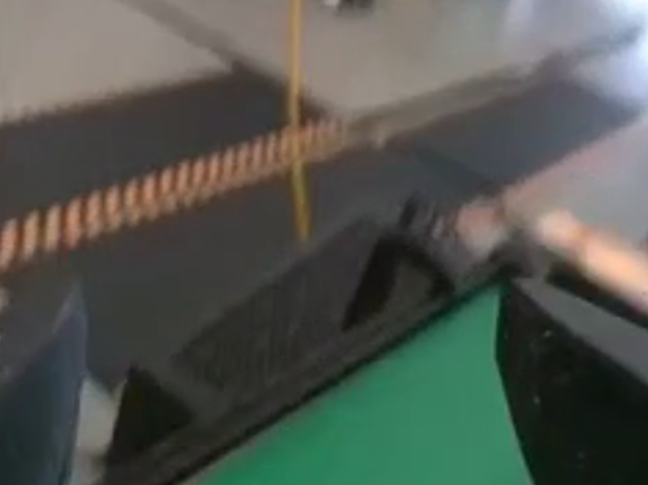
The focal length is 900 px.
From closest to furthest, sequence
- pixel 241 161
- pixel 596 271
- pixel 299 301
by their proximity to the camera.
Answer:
pixel 596 271
pixel 299 301
pixel 241 161

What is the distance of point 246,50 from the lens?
10.621 ft

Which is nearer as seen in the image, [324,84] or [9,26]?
[9,26]

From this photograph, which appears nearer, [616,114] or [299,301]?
[299,301]

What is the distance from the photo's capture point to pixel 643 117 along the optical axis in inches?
150.51

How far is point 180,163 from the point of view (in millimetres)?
2446

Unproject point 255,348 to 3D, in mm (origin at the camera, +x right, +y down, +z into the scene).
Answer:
(-83, 123, 1054)

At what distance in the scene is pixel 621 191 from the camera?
314.3 cm

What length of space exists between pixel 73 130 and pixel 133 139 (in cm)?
17.3

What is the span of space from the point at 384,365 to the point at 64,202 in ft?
5.427

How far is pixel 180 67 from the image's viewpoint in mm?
2973

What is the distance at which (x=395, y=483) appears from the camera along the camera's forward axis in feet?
1.823

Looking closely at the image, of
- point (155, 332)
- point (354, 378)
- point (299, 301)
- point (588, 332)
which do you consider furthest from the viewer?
point (155, 332)

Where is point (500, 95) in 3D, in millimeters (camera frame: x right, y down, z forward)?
(686, -589, 3620)

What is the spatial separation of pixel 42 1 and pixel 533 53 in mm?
2231

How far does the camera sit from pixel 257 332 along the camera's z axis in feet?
3.537

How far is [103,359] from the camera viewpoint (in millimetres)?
1739

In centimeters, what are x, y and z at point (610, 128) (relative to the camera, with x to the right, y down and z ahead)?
(110.4, -45.3, 362.7)

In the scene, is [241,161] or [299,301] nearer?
[299,301]

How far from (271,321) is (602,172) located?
7.858 feet

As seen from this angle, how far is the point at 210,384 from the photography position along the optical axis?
986 mm

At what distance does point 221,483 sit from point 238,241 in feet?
5.628

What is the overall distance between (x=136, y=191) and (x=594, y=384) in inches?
88.63
